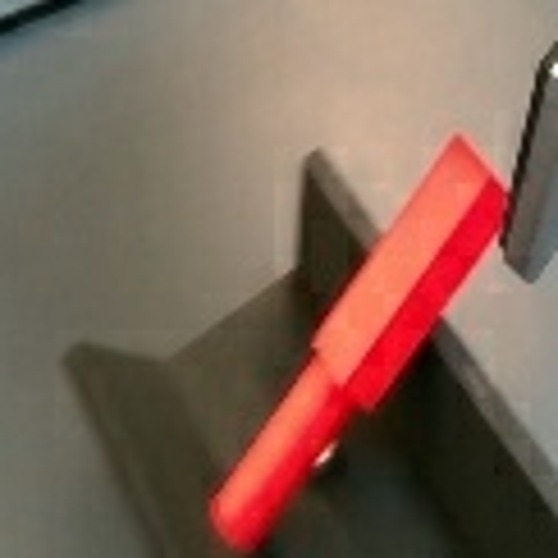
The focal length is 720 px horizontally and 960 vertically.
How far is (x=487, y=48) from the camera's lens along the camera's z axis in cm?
32.0

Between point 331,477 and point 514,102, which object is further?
point 514,102

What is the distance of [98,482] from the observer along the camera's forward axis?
0.724 ft

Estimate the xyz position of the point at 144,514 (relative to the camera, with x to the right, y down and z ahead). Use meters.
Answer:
(-0.032, 0.042, 0.177)

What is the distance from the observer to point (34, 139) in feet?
0.923

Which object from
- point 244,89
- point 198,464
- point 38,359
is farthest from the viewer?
point 244,89

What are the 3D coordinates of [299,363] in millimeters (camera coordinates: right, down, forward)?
(7, 20, 234)

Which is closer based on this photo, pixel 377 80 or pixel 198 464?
pixel 198 464

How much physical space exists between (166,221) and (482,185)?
0.133m

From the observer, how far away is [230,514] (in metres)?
0.194

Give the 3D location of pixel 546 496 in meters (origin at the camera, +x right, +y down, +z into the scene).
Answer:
(0.065, 0.039, 0.170)

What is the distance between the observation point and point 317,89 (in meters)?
0.302

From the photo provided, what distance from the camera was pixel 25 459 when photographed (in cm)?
22.3

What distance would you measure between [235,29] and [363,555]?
18.5 centimetres

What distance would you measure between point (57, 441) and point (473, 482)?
0.409 feet

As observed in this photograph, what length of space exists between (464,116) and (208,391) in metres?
0.146

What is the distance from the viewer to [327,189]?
0.696 ft

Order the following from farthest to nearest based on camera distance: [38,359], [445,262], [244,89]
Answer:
[244,89]
[38,359]
[445,262]

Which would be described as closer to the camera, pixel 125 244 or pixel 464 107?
pixel 125 244

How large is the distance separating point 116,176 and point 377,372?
0.136 m

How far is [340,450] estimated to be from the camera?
22.1cm

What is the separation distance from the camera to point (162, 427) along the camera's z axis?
20.4 cm

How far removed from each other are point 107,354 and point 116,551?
4.3cm
